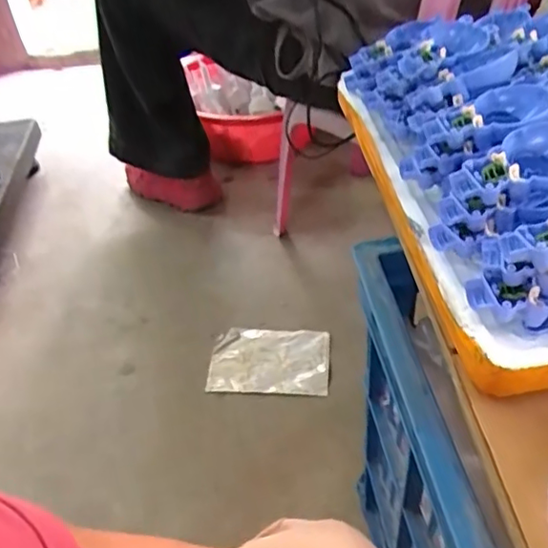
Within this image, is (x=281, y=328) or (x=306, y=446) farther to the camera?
(x=281, y=328)

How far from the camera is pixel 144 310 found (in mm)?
1096

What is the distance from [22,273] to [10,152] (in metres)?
0.376

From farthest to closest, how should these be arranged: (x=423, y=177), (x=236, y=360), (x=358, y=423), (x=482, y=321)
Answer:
(x=236, y=360) > (x=358, y=423) > (x=423, y=177) > (x=482, y=321)

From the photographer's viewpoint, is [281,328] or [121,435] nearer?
[121,435]

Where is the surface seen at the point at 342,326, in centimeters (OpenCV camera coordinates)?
(12.6, 9.7, 107.1)

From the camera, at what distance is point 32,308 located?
3.577 feet

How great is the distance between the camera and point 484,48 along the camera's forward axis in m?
0.538

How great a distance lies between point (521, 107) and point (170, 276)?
0.850 meters

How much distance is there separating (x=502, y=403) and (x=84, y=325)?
0.851m

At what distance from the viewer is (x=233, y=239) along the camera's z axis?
1261 millimetres

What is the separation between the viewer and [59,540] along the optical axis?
24.3cm

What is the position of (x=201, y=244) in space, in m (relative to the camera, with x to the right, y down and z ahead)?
(-0.154, -0.062, 1.248)

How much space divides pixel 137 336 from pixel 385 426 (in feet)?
1.878

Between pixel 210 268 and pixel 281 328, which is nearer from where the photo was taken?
pixel 281 328

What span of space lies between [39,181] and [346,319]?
862 mm

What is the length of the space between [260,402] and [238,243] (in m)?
0.433

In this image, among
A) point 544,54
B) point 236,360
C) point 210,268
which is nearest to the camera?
point 544,54

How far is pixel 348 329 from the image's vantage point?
3.502 ft

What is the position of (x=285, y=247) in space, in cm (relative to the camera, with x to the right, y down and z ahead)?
(2.5, -5.5, 121.4)

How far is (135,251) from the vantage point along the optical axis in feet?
4.012

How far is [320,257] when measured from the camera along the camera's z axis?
1.192 m

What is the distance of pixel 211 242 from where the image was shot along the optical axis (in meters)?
1.252
